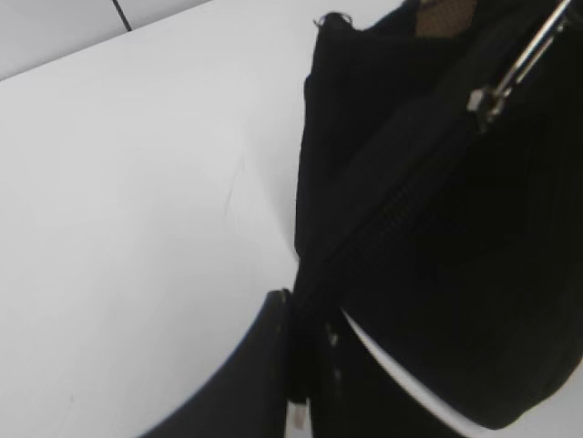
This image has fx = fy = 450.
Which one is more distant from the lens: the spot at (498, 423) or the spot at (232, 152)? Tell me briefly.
The spot at (232, 152) sits farther back.
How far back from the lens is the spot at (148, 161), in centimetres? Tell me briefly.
I'd say 32.4 cm.
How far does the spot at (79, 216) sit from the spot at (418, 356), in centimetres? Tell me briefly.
Best guess: 23.5 cm.
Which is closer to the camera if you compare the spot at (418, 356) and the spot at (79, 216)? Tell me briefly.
The spot at (418, 356) is closest.
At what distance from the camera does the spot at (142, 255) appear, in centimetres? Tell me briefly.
Maybe 28.5 cm.
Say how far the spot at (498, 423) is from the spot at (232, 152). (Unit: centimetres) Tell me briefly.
Roughly 22.4 cm in a straight line.
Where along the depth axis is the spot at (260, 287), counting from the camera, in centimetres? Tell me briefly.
Approximately 26.2 cm.
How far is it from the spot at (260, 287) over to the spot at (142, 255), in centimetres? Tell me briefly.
About 8.1 cm, straight-line.
